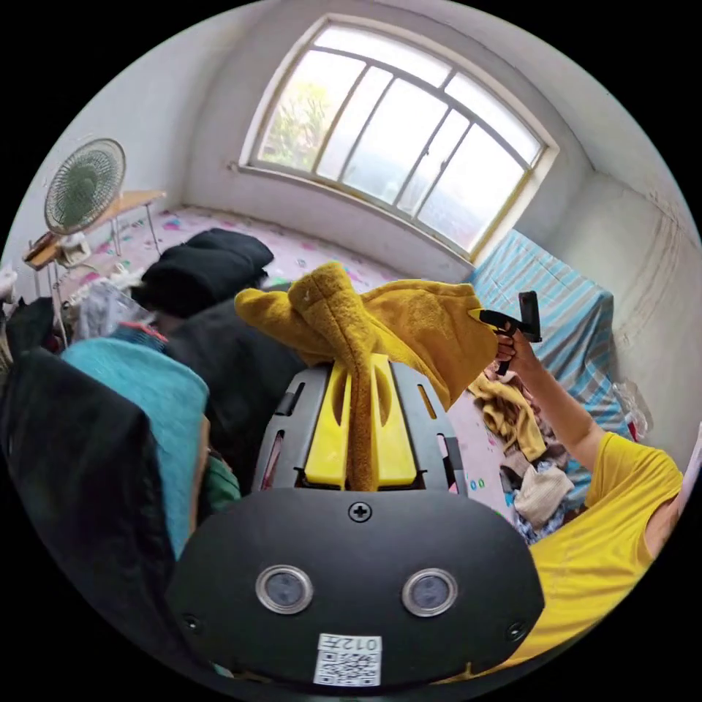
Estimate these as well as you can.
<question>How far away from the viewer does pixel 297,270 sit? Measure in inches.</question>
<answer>42.6 in</answer>
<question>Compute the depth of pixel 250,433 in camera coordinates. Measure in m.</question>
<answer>0.327 m</answer>
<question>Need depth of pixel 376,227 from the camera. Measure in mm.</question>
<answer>1574 mm</answer>
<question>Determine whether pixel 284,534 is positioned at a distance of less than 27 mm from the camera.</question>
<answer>No</answer>
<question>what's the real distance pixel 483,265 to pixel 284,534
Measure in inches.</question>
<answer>92.0 in</answer>
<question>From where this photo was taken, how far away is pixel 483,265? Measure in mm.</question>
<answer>1707 mm</answer>
